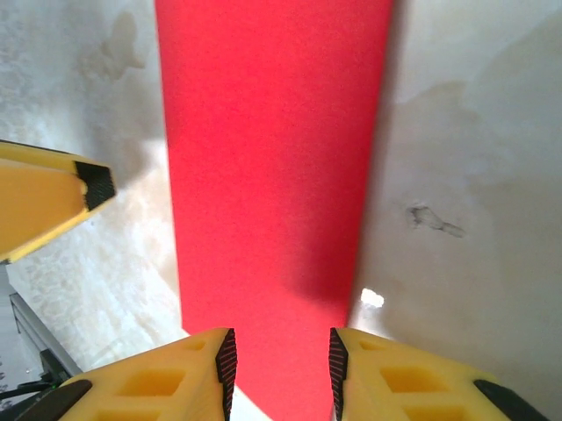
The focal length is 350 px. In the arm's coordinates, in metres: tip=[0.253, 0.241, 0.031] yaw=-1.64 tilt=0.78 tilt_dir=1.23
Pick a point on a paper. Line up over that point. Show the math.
Paper: at (272, 158)
Spot straight below the gripper: (332, 312)
Error right in the picture ≈ -0.024 m
Error up in the picture ≈ 0.046 m
Picture right, in the arm's axes = (cos(yaw), sin(yaw)) = (cos(-1.64), sin(-1.64)) = (-0.069, -0.998)
Picture up, in the arm's axes = (-sin(yaw), cos(yaw)) = (0.998, -0.069)
Move = error right × picture right + error up × picture up = -0.024 × (-0.069, -0.998) + 0.046 × (0.998, -0.069) = (0.048, 0.021) m
Target = tip + move = (0.253, 0.241) + (0.048, 0.021) = (0.301, 0.262) m
Length of the move = √(0.048² + 0.021²) = 0.052 m
Lined up before the move (within 0.02 m)? 0.052 ≥ 0.02, so no
